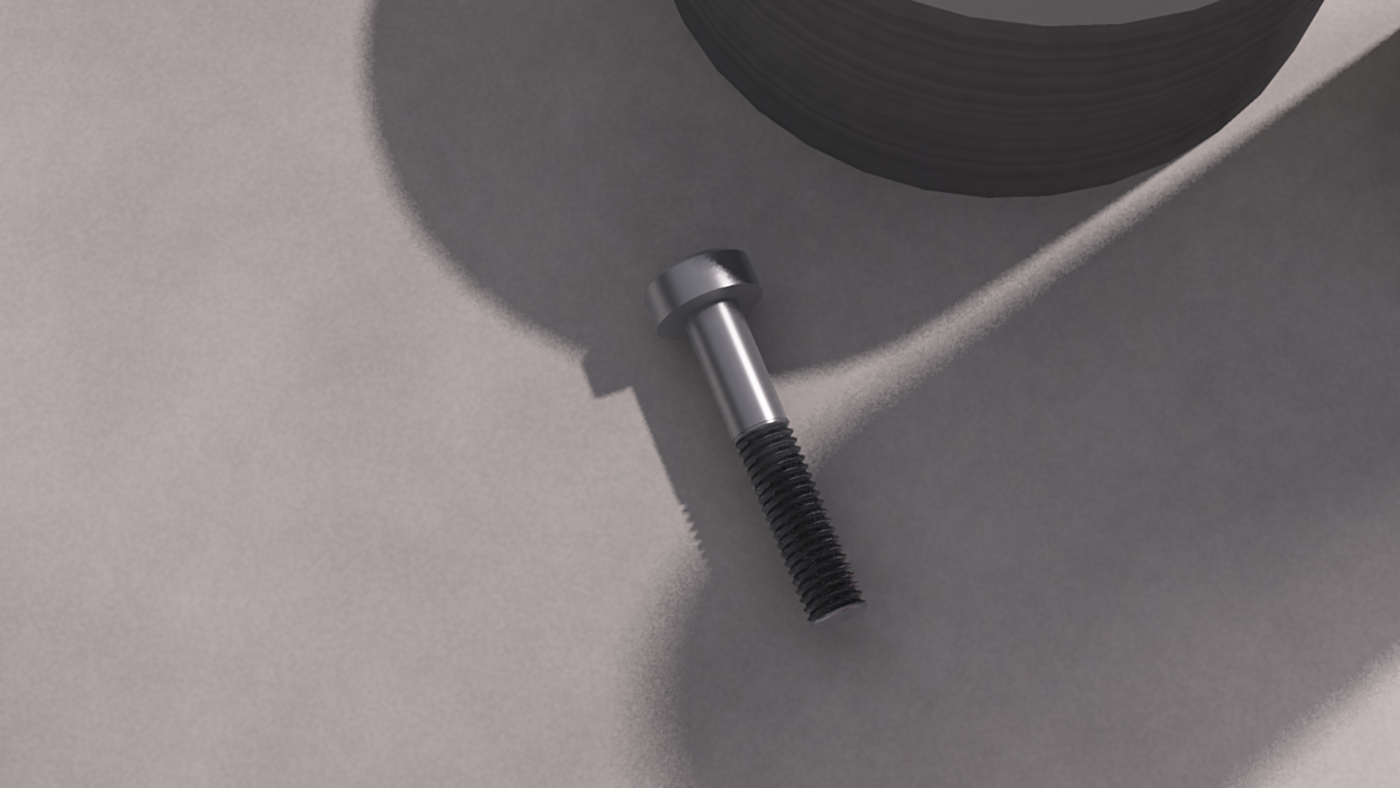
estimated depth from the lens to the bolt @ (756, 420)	246 millimeters.
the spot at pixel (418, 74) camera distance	275 millimeters.
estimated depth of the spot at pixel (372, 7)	278 millimeters.
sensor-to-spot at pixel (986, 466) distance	256 millimeters.
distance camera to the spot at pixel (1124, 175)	268 millimeters.
